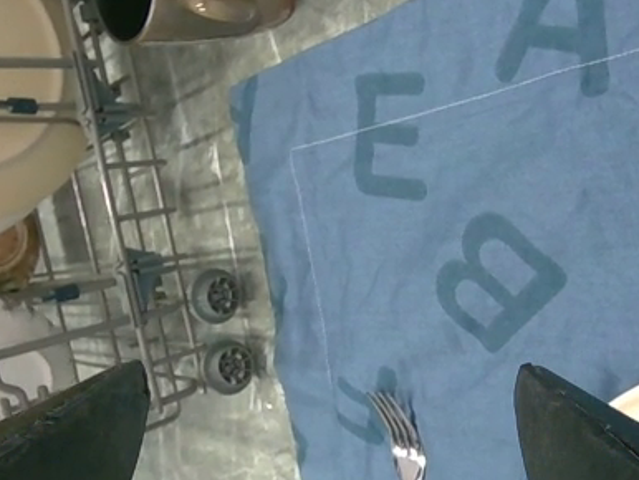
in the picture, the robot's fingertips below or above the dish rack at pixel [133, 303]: below
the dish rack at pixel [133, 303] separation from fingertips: 10.3 inches
